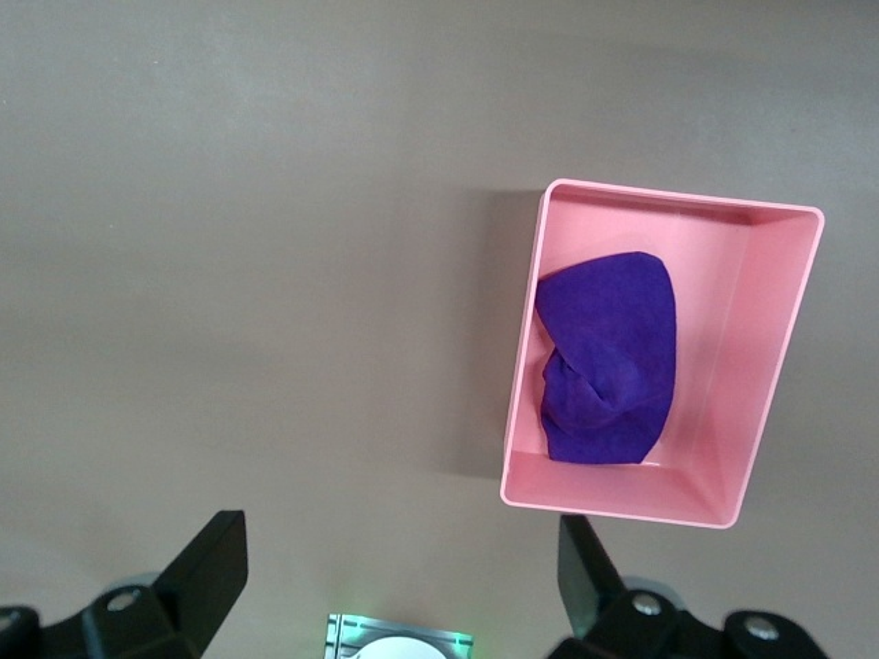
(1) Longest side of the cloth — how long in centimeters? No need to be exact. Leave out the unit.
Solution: 24
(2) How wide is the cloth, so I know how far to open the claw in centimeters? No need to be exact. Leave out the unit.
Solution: 13
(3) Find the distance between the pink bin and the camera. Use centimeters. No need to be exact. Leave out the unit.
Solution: 52
